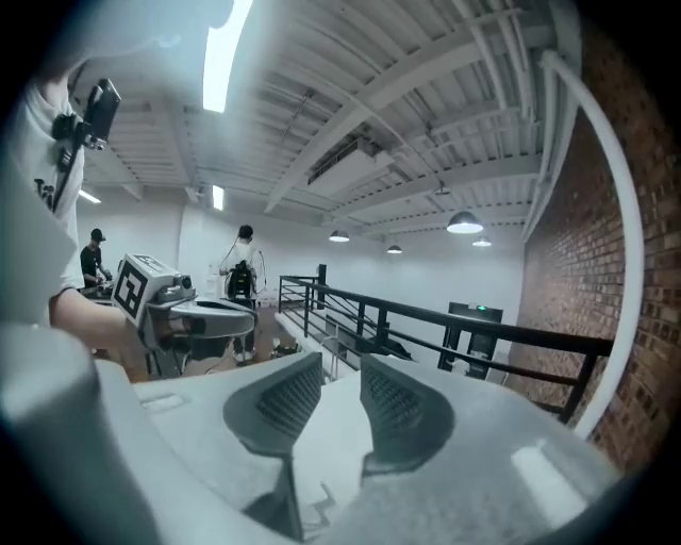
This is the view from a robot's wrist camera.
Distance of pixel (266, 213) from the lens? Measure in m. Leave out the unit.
4.220
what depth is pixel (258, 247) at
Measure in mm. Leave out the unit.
4177
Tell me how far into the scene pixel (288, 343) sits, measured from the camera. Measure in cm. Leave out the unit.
192.7
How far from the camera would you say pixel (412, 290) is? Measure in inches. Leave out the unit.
239.6
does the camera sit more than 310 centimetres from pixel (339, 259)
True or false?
true
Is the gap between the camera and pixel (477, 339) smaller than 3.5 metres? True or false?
false
